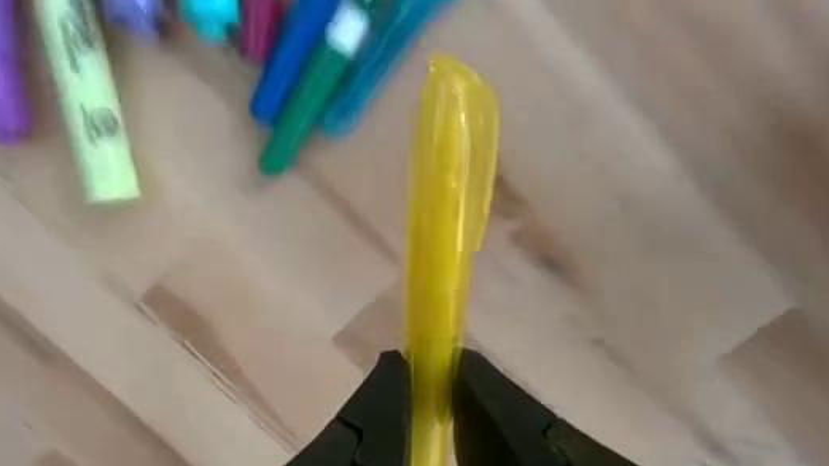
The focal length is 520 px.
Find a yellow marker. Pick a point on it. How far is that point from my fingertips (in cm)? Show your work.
Where the fingertips would meet: pixel (434, 372), depth ≈ 10.9 cm
Yellow marker: pixel (69, 27), depth ≈ 16.3 cm
Ahead = object depth - fingertip depth = 16.3 - 10.9 = 5.4 cm
Right of the fingertips ≈ -11.1 cm
Down from the fingertips ≈ -10.1 cm
Total distance = sqrt(ahead^2 + right^2 + down^2) = sqrt(5.4^2 + (-11.1)^2 + (-10.1)^2) = 15.9 cm
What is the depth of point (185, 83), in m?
0.180
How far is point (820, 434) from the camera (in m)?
0.194
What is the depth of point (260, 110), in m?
0.172
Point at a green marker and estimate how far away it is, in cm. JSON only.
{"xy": [331, 58], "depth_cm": 16.2}
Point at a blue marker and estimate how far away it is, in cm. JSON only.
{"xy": [341, 118], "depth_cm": 17.0}
